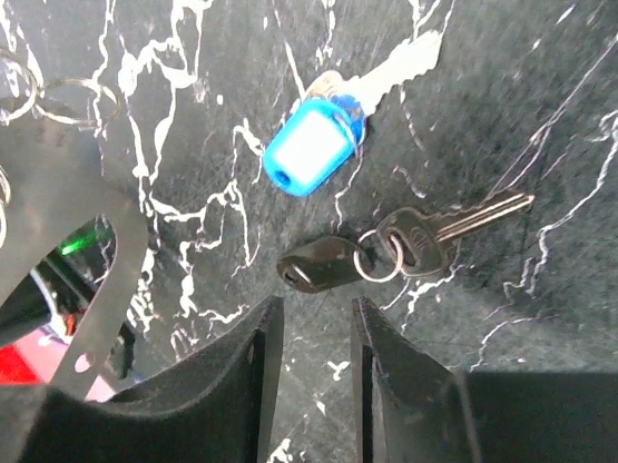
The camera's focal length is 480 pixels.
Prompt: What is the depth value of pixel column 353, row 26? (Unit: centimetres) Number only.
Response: 14.1

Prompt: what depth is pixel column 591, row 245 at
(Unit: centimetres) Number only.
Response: 12.3

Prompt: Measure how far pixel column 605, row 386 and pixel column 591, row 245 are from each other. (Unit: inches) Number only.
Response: 4.2

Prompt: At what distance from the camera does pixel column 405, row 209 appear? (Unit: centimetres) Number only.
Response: 15.2

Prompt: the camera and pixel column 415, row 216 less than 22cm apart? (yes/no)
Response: Yes

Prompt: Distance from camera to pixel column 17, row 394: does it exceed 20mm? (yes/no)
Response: Yes

